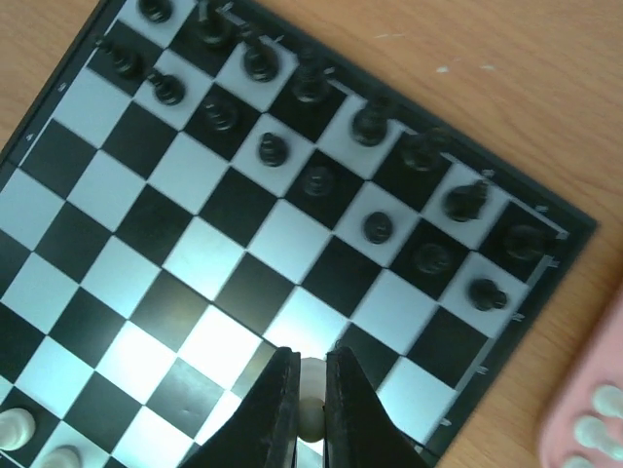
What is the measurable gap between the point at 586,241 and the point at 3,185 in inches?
11.90

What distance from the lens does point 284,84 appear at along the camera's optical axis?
194 mm

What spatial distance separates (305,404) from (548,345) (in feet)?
0.566

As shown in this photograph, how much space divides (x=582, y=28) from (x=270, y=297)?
220 millimetres

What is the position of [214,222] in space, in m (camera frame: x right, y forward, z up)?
(-0.050, 0.195, 0.005)

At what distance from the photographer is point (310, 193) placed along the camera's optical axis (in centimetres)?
19.1

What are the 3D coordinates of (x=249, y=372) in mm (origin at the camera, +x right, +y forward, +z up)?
(-32, 193, -71)

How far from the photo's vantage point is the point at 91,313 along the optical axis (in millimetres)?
197

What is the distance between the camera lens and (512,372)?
202mm

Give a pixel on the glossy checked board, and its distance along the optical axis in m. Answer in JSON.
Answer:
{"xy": [195, 253], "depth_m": 0.195}

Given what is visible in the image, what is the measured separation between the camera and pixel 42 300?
0.198 meters

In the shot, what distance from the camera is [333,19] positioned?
0.691 feet

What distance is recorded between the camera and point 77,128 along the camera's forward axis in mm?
199

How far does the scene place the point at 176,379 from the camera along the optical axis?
0.194 meters

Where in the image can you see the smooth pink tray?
[611, 356]

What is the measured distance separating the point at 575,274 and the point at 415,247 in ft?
0.300
